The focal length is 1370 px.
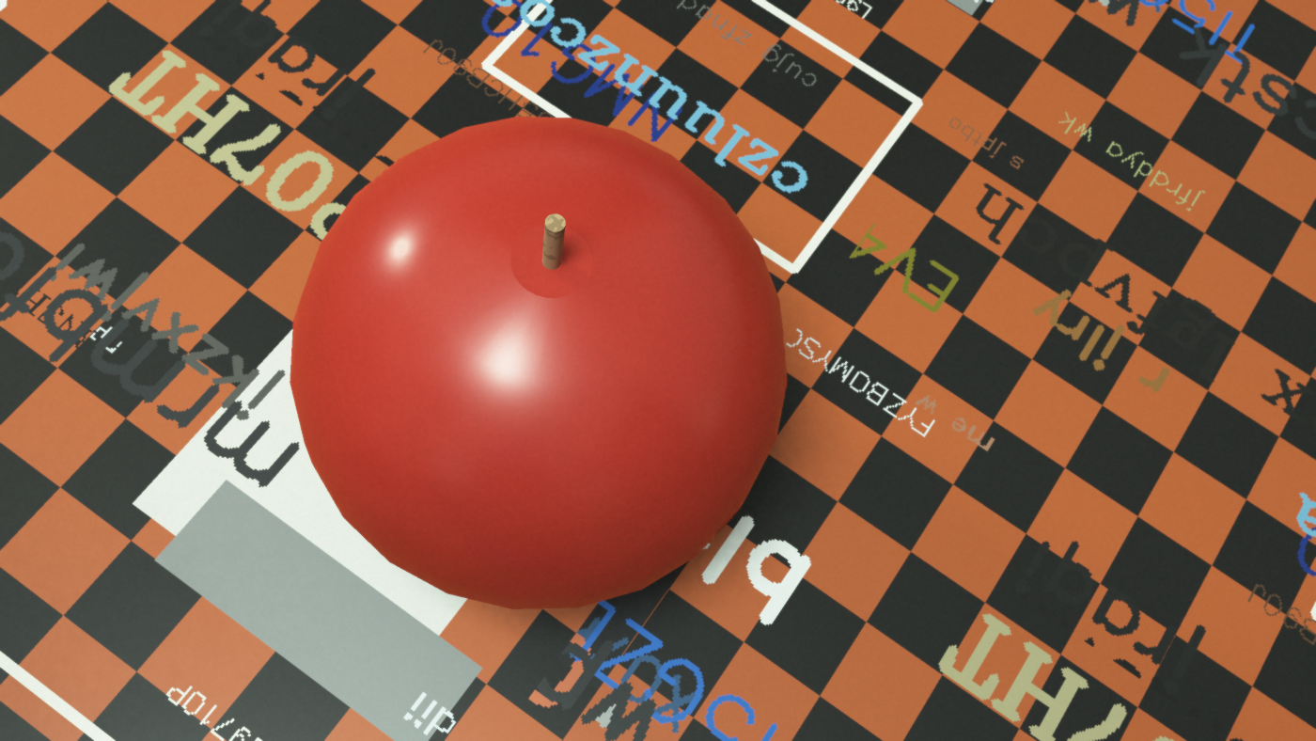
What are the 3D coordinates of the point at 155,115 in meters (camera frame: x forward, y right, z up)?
(0.254, -0.093, 0.047)

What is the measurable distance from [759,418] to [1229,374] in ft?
0.380

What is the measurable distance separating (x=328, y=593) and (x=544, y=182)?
0.084m

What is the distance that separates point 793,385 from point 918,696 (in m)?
0.058

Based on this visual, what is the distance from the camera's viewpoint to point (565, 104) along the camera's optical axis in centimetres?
26.5

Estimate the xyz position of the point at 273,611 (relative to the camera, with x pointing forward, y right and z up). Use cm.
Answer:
(22.1, -6.2, -3.9)

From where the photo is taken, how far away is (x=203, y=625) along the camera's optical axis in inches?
8.64

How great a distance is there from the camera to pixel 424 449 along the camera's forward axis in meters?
0.175

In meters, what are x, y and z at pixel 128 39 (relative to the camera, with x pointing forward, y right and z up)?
(0.259, -0.100, 0.063)

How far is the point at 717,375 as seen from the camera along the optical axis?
18.1 centimetres

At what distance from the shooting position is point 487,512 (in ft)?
0.578

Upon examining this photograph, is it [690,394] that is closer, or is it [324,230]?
[690,394]

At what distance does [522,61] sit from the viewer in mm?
267

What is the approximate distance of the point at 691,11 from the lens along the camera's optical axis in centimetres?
27.6

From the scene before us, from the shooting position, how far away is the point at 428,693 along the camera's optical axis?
0.219m

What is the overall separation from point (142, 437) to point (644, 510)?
0.324 feet

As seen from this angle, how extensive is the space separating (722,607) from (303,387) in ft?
0.269

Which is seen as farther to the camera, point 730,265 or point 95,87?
point 95,87

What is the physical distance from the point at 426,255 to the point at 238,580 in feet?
0.254

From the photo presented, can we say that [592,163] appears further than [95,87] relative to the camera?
No

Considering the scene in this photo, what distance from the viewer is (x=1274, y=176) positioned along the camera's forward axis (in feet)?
0.909
